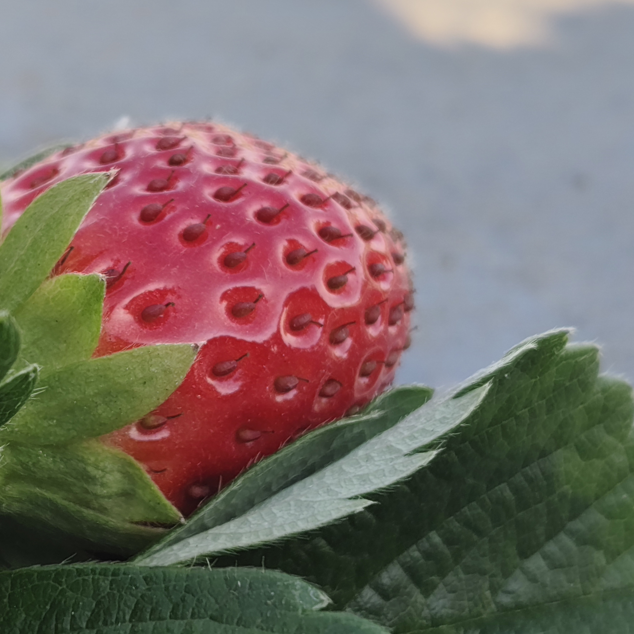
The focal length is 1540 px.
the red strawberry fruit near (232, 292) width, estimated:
0.025 m
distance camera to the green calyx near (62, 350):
0.094 m
